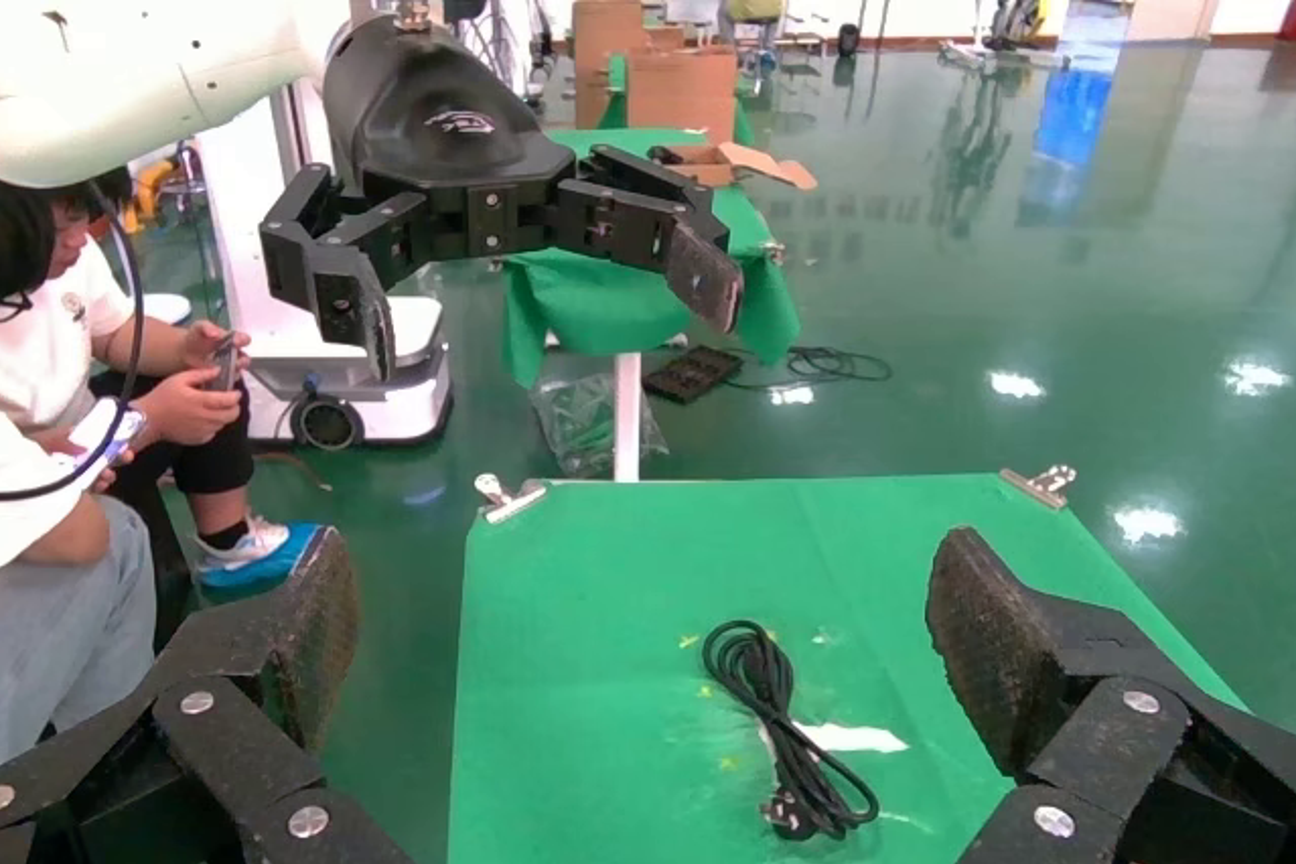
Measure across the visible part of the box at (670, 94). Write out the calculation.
True size ≈ 27.5 cm
Endpoints: (627, 94), (735, 94)
Size in pixels = 735 - 627 = 108 px
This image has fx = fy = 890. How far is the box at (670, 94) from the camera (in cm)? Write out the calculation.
Distance from the camera = focal length · true size / size in pixels = 890 · 27.5 / 108 = 226.6 cm
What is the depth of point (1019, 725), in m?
0.117
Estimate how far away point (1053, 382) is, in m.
2.079
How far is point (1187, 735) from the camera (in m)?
0.097
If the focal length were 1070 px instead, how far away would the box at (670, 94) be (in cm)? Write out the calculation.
Distance from the camera = focal length · true size / size in pixels = 1070 · 27.5 / 108 = 272.5 cm
